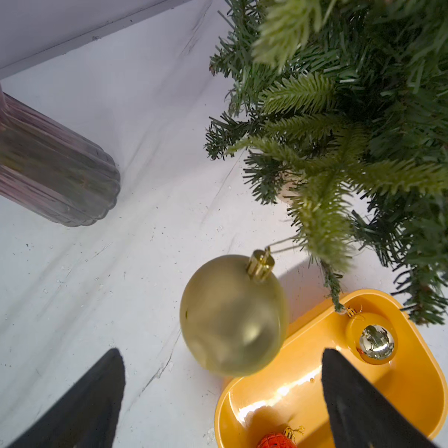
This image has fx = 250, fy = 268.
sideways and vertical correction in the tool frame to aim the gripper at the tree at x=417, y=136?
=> 9.7 centimeters right / 6.6 centimeters up
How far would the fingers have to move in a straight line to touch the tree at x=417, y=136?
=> 13.7 centimeters
